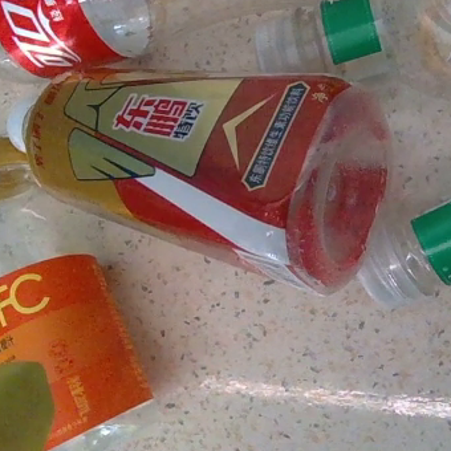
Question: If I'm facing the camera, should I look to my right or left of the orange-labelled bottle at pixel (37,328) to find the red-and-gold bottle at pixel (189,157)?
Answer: left

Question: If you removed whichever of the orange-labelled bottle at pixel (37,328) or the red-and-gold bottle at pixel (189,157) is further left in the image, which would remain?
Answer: the red-and-gold bottle

